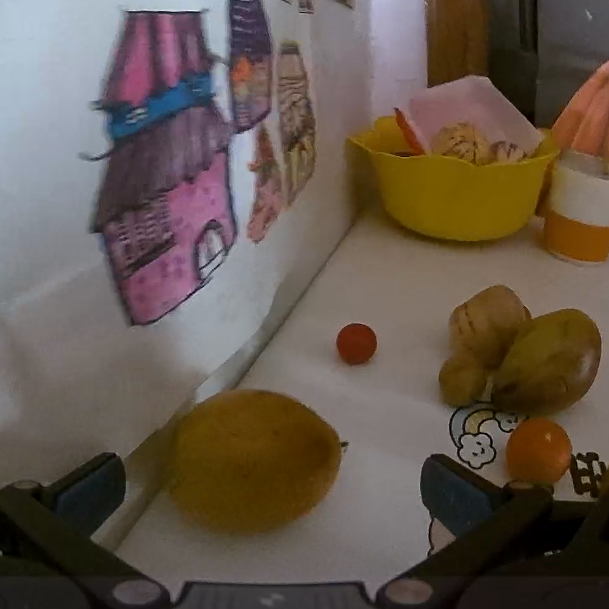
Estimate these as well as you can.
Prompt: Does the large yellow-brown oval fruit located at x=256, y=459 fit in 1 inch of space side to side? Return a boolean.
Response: false

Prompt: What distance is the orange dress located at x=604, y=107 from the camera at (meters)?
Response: approx. 0.537 meters

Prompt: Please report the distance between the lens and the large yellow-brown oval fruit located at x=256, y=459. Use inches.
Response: approx. 6.1 inches

